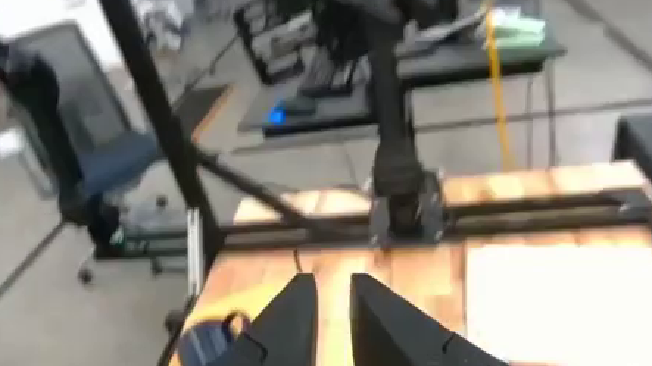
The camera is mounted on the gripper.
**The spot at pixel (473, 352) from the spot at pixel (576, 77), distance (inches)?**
151.8 in.

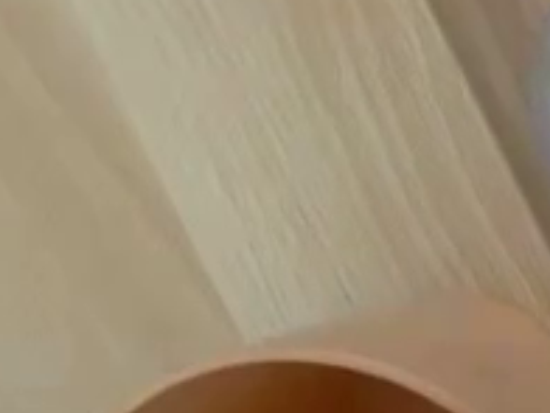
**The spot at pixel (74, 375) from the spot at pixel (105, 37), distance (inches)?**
3.7 in.

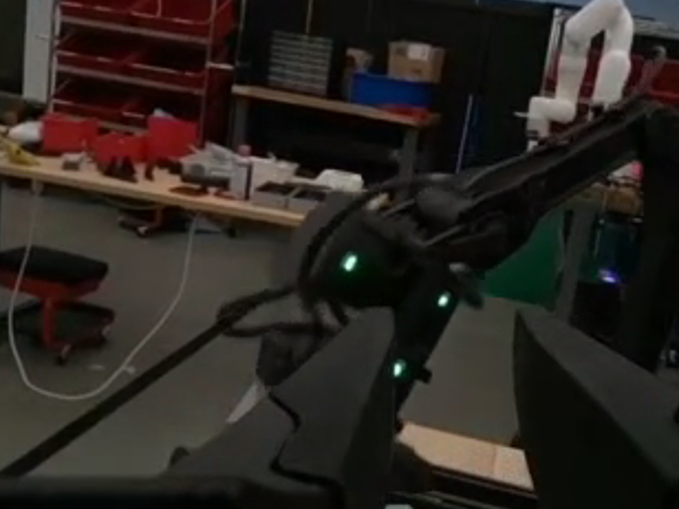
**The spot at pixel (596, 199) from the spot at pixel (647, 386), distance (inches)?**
91.6 in.

